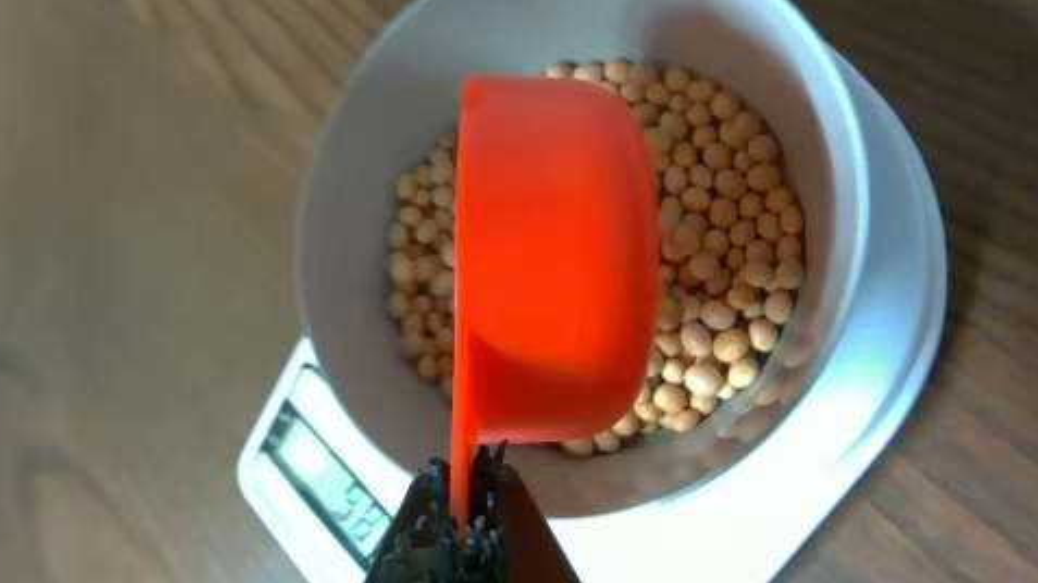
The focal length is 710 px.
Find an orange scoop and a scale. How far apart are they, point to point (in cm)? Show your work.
Orange scoop: pixel (555, 179), depth ~ 9.8 cm
Scale: pixel (325, 486), depth ~ 23.8 cm
Gap across the image ~ 10.1 cm
Depth gap = 23.8 - 9.8 = 14.0 cm
Distance = sqrt(gap across the image**2 + depth gap**2) = sqrt(10.1**2 + 14.0**2) = 17.3 cm
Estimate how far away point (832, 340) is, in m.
0.111
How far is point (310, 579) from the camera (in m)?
0.240
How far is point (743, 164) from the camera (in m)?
0.158
